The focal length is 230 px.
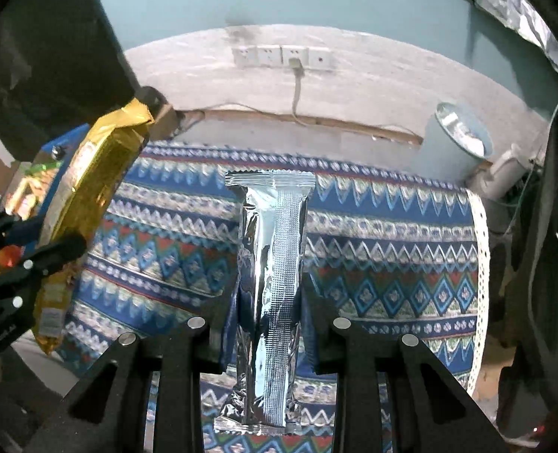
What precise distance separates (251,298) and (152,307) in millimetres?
220

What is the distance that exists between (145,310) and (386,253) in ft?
1.02

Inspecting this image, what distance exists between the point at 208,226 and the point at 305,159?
0.513 ft

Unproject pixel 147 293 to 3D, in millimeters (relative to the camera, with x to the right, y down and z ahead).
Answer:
(-169, 88, 253)

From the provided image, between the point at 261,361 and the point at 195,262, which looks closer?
the point at 261,361

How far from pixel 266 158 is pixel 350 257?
16.8 cm

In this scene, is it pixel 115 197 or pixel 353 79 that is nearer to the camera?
pixel 115 197

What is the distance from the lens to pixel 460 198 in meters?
0.25

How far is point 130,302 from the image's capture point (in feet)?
0.80

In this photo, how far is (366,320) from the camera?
0.23 meters

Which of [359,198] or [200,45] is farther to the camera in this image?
[200,45]

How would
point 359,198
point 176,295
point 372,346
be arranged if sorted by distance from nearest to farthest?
1. point 372,346
2. point 176,295
3. point 359,198

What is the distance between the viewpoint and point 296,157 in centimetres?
29.9

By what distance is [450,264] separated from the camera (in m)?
0.23

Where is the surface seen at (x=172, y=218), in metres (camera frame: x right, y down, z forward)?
(-0.147, -0.011, 0.293)

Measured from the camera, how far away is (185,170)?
0.31m

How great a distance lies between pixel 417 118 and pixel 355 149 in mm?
287

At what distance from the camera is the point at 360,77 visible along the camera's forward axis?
60.7 cm

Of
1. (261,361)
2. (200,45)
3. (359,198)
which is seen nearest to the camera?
(261,361)

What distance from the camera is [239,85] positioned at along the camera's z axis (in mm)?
737

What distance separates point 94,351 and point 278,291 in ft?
1.00

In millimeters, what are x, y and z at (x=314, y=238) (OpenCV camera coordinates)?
(43, 14, 277)

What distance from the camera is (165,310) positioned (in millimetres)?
246
